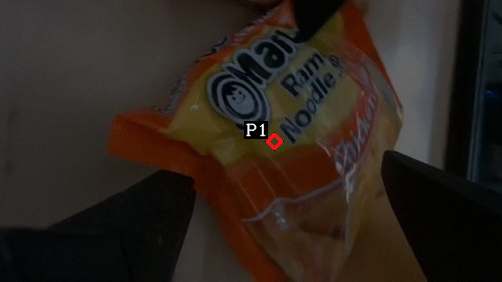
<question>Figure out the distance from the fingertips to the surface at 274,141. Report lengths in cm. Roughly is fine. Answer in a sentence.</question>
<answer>Distance from the claw tips to the surface at 274,141 is estimated at 2 cm.</answer>
